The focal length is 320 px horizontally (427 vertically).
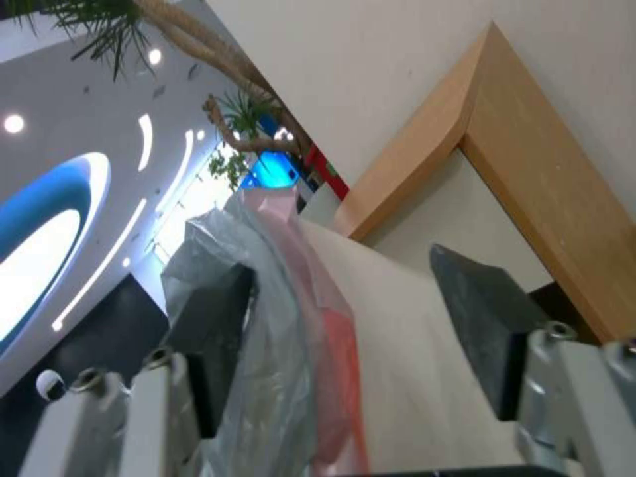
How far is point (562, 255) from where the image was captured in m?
0.336

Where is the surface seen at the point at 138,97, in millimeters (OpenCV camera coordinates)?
(-2238, -1344, 3989)

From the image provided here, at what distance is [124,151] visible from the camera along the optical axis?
13.936 feet

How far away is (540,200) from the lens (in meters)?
0.355

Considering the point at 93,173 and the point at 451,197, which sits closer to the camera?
the point at 451,197

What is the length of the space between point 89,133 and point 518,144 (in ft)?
14.493

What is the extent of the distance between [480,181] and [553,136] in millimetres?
249

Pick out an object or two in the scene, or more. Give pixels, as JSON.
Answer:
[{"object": "cream wall", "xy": [397, 371]}]

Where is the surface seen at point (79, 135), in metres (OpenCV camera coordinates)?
(-2.652, -0.878, 3.548)

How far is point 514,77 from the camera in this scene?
47.9cm

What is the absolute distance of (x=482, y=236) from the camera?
14.26 inches

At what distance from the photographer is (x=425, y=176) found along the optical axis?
13.43 inches

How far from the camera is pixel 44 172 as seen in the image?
11.187 feet

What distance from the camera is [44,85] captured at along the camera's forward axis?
2.994m

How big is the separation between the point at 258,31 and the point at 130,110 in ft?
13.054

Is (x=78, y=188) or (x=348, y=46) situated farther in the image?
(x=78, y=188)

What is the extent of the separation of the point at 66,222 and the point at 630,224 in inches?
198.65

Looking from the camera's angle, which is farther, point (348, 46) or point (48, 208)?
point (48, 208)
